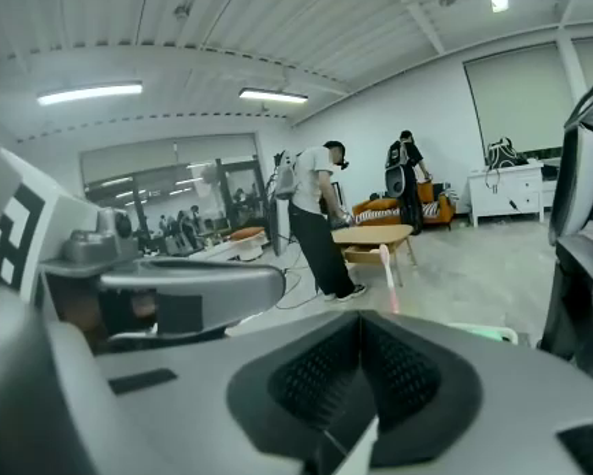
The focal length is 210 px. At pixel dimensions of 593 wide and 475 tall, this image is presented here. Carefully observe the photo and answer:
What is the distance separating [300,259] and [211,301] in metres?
3.111

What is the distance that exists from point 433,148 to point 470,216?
4.232 ft

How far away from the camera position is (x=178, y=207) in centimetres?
382.6

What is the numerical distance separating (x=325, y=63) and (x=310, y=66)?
232mm

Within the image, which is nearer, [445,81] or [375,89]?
[445,81]

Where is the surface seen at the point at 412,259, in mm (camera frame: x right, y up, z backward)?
(1162, -254, -1885)

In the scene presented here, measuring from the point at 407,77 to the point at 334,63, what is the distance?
1291 mm

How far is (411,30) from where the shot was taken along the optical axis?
1.590m

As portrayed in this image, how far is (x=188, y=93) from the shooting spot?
2.722 metres

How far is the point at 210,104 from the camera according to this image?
327.2 centimetres

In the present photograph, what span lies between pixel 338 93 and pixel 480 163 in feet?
8.961

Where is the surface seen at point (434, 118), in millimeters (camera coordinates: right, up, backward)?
(2119, 1911, -2448)

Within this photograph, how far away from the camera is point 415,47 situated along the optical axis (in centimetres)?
194.1

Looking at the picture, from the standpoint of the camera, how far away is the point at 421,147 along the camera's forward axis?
9.135 feet

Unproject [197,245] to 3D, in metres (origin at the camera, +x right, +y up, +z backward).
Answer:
(-1.903, -0.182, -4.080)

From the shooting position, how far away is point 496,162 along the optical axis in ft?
5.549

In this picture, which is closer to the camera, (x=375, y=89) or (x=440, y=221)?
(x=440, y=221)

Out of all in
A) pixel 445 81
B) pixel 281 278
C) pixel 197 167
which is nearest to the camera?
pixel 281 278

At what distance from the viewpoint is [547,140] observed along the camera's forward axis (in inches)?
50.92

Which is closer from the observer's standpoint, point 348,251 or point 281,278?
point 281,278

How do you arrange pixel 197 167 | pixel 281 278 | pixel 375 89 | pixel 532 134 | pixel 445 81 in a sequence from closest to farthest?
pixel 281 278, pixel 532 134, pixel 445 81, pixel 375 89, pixel 197 167

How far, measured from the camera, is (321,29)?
1699mm

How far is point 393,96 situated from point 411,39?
1.091 m
